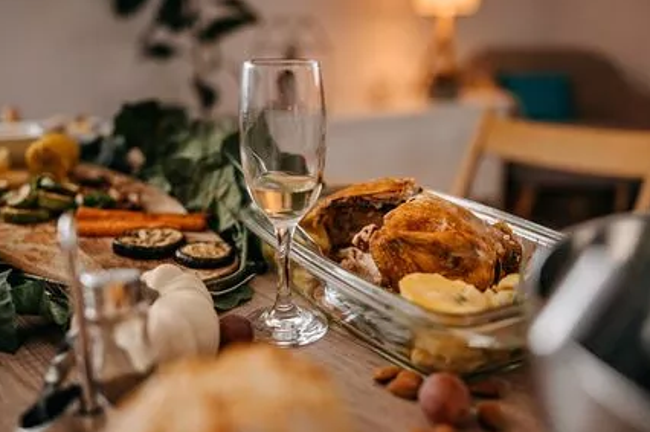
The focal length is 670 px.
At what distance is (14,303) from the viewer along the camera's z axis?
673 millimetres

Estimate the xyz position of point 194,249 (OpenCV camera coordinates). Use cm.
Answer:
(-16, 4, 79)

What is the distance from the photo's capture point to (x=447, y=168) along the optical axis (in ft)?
12.9

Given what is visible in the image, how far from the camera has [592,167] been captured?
1425 mm

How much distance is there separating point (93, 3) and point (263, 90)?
9.61 feet

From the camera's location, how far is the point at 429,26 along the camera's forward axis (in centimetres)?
437

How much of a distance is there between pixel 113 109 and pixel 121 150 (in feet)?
7.43

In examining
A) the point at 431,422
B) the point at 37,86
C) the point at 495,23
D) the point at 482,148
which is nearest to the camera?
the point at 431,422

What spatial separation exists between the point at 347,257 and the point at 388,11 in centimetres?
376

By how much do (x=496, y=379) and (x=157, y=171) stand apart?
762 millimetres

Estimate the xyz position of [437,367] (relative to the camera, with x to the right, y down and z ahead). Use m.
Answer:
(0.09, 0.13, 0.55)

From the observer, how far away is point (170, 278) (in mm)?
611

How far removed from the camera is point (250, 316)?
0.70 m

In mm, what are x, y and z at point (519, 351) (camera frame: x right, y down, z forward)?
(167, 116, 571)

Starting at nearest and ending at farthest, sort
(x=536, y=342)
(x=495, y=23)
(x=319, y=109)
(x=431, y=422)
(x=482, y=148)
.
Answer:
(x=536, y=342)
(x=431, y=422)
(x=319, y=109)
(x=482, y=148)
(x=495, y=23)

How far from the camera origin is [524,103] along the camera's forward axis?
4.22 m

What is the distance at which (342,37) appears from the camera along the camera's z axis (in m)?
4.06

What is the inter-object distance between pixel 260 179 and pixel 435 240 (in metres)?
0.18

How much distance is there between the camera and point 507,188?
12.5 ft

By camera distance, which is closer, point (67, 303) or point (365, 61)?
point (67, 303)

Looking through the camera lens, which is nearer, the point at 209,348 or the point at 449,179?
the point at 209,348

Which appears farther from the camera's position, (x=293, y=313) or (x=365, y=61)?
(x=365, y=61)

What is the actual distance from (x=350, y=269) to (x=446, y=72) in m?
3.46
